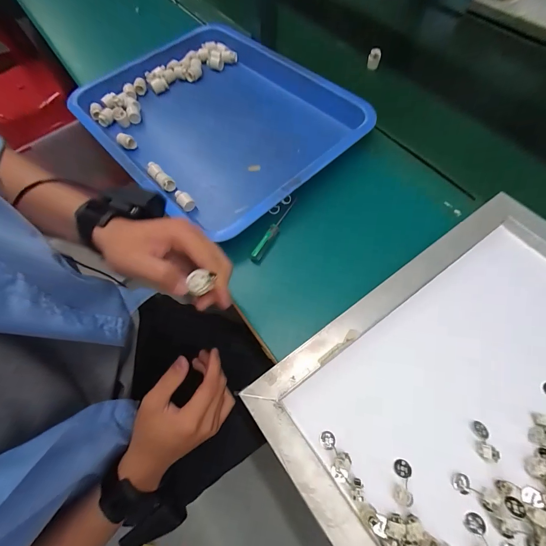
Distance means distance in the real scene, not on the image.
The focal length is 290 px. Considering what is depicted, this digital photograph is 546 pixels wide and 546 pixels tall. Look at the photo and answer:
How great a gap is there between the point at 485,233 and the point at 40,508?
522 millimetres

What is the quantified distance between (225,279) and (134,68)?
51.1 centimetres

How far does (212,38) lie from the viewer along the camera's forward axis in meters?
0.59

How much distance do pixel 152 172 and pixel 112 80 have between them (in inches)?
9.81

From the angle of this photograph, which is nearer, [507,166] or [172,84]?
[507,166]

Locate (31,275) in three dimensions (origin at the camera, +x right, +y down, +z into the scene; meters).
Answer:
(-0.218, 0.002, 0.265)

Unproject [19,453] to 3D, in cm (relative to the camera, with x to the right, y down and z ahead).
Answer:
(-19.4, 13.8, 22.5)

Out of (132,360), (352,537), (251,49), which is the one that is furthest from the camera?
(251,49)

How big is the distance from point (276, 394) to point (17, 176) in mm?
372

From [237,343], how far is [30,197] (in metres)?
0.38

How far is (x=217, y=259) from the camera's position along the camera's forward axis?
0.897ft

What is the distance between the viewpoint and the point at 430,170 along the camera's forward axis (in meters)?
0.44

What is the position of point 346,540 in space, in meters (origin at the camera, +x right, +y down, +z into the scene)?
(0.061, 0.221, 0.243)

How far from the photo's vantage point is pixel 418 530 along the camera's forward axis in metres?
0.25

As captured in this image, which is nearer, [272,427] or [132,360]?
[272,427]

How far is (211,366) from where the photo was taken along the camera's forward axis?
33.7cm

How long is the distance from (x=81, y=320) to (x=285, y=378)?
22.4 cm

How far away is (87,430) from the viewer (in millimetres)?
293

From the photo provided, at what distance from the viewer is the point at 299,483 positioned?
263 millimetres

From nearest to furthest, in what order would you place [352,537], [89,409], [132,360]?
[352,537]
[89,409]
[132,360]

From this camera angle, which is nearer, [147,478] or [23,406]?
[23,406]

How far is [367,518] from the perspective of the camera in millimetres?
253

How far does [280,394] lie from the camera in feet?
0.97
